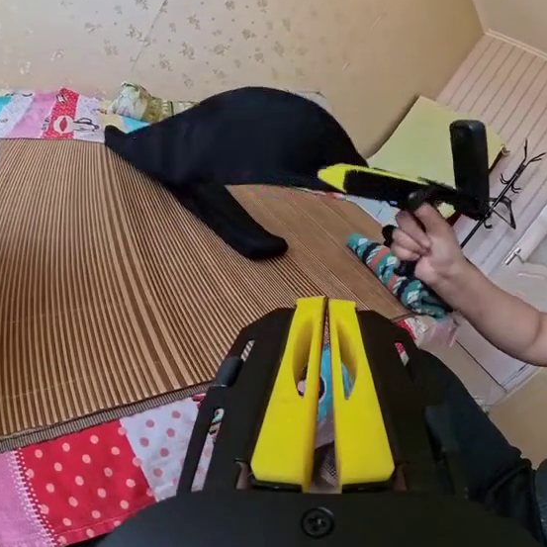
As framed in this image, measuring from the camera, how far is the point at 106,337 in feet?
1.063

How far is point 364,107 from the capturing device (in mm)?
2005

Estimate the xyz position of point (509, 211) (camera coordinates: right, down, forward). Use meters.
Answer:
(1.992, -0.612, 1.825)

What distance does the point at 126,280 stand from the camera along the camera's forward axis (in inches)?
16.42

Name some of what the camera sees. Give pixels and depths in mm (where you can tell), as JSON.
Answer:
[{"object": "coat rack", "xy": [510, 186], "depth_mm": 1774}, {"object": "patchwork bedsheet", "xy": [79, 483]}]

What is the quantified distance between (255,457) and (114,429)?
0.270 m

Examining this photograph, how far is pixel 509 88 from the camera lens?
1.652m

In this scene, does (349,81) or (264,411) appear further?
(349,81)

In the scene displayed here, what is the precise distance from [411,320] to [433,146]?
2.012 meters

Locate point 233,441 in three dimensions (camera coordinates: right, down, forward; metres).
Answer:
(-0.012, 0.043, 0.065)

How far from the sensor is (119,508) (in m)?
0.188

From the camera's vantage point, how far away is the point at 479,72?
182.7 centimetres

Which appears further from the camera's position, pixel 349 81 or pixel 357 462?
pixel 349 81

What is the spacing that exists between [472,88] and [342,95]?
1.403m

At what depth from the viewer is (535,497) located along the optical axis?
20.2cm

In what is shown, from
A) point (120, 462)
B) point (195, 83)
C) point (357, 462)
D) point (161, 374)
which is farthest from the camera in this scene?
point (195, 83)

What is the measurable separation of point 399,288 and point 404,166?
1.820m

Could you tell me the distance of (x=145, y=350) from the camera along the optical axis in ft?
1.099
